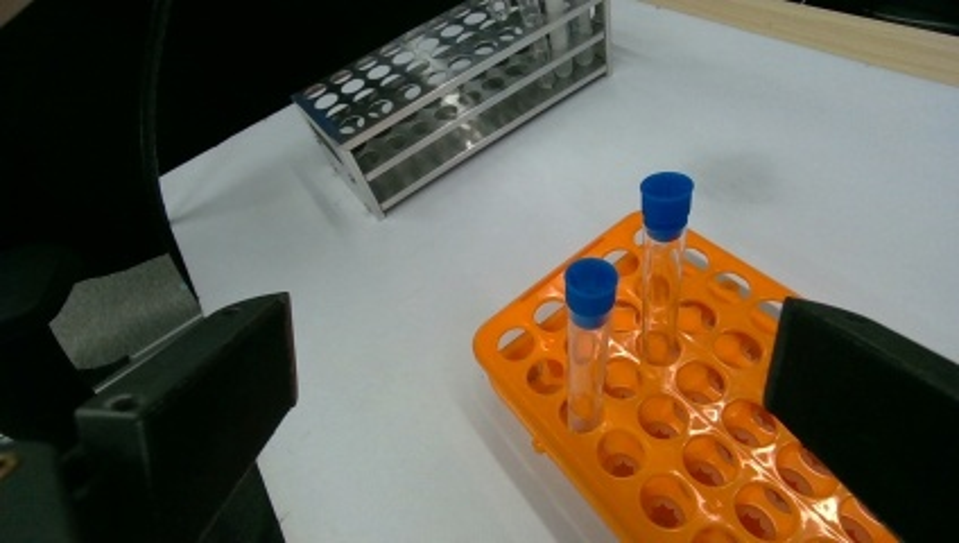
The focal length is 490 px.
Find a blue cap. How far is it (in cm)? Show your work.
Location: (663, 186)
Edges: (667, 173), (667, 240)
Apparent size = 240 - 173 = 67 px
Physical size ≈ 2.2 cm
Distance = focal length * physical size / apparent size = 490 * 2.2 / 67 = 16.1 cm
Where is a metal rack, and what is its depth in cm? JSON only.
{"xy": [403, 114], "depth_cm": 34.1}
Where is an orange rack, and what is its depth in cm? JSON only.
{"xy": [690, 469], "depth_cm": 18.3}
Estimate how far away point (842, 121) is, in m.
0.33
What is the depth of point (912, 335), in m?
0.24
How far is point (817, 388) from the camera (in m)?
0.08
